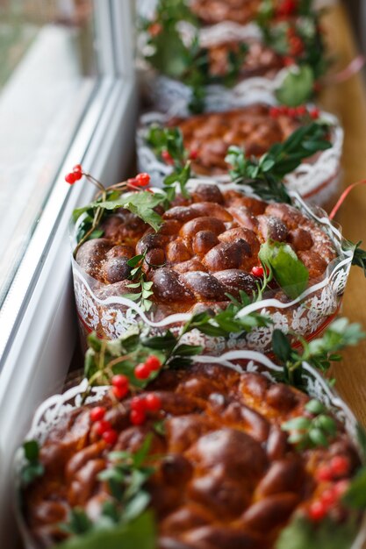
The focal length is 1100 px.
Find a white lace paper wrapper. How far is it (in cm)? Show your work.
Pixel: (231, 361)
Opposite edges: (25, 438), (333, 390)
Apparent span = √((333 − 25)² + (438 − 390)²) = 312 px
True span ≈ 24.1 cm
Distance from the camera = focal length × true span / apparent span = 1100 × 24.1 / 312 = 85.0 cm
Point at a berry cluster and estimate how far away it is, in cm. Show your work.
Pixel: (333, 489)
Opposite edges: (316, 521), (343, 456)
Apparent span = √((343 − 316)² + (521 − 456)²) = 70 px
True span ≈ 4.8 cm
Distance from the camera = focal length × true span / apparent span = 1100 × 4.8 / 70 = 75.4 cm
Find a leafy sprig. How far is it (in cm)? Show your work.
Pixel: (161, 345)
Opposite edges: (84, 370), (265, 316)
Apparent span = √((265 − 84)² + (370 − 316)²) = 189 px
True span ≈ 14.9 cm
Distance from the camera = focal length × true span / apparent span = 1100 × 14.9 / 189 = 86.7 cm
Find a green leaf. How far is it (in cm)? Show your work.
Pixel: (137, 206)
Opposite edges: (89, 204), (160, 216)
Apparent span = √((160 − 89)² + (216 − 204)²) = 72 px
True span ≈ 6.4 cm
Distance from the camera = focal length × true span / apparent span = 1100 × 6.4 / 72 = 97.8 cm
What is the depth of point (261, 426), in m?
0.81
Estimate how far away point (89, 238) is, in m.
1.01
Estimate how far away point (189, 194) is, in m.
1.06
